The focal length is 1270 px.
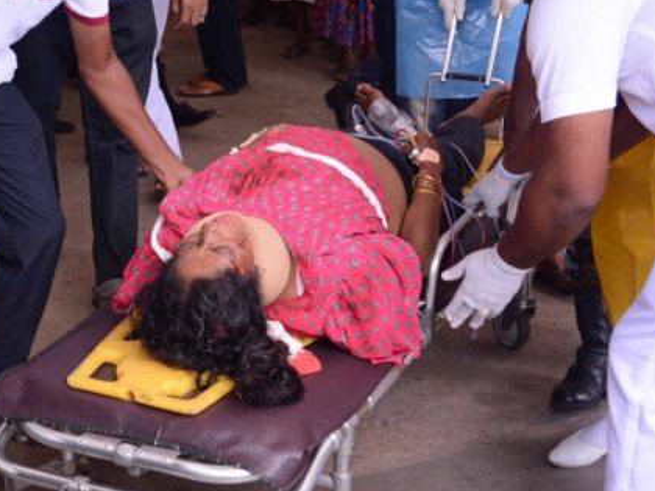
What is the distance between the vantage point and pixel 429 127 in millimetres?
3686

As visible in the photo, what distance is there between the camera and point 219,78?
224 inches

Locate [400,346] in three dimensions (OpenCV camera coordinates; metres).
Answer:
(0.14, 0.19, 2.45)

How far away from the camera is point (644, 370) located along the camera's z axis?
2.13m

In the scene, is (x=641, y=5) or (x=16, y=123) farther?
(x=16, y=123)

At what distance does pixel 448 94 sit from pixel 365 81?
1.49ft

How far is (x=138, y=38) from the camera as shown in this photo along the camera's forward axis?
337 centimetres

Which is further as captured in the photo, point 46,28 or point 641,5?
point 46,28

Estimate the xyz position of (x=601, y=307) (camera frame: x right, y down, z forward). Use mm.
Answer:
(682, 155, 3202)

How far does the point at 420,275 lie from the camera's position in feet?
8.49

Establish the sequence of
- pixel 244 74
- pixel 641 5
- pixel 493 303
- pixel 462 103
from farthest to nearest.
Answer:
pixel 244 74 > pixel 462 103 > pixel 493 303 > pixel 641 5

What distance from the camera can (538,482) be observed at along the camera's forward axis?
9.58 feet

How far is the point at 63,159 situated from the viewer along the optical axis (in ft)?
15.7

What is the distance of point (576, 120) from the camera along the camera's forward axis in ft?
6.53

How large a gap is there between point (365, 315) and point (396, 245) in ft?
0.64

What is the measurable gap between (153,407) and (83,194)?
2.41 metres

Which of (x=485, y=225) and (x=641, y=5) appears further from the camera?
(x=485, y=225)

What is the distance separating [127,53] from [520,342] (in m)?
1.32

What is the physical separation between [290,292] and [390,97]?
1.60 meters

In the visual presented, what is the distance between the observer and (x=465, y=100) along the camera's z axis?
3703 millimetres

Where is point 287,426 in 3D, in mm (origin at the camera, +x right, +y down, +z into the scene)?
(-68, 306, 2159)

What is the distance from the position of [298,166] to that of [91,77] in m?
0.50

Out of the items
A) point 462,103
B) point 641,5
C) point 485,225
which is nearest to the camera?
point 641,5
